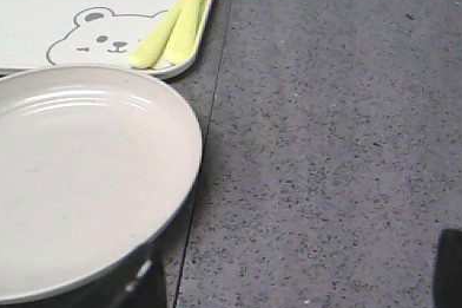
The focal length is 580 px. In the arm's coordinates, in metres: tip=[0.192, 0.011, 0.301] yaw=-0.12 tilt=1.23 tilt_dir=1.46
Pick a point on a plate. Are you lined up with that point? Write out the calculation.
Plate: at (60, 166)
Going straight down, the gripper lands: below the picture
Gap right in the picture ≈ -0.171 m
Gap up in the picture ≈ 0.214 m
Picture right, in the arm's axes = (cos(yaw), sin(yaw)) = (cos(-0.12), sin(-0.12)) = (0.993, -0.120)
Picture up, in the arm's axes = (-sin(yaw), cos(yaw)) = (0.120, 0.993)
Move = gap right × picture right + gap up × picture up = -0.171 × (0.993, -0.120) + 0.214 × (0.120, 0.993) = (-0.144, 0.233) m
New position = tip + move = (0.192, 0.011) + (-0.144, 0.233) = (0.048, 0.244) m
Distance to move = √((-0.144)² + 0.233²) = 0.274 m
Lined up (within 0.02 m)? 0.274 ≥ 0.02, so no
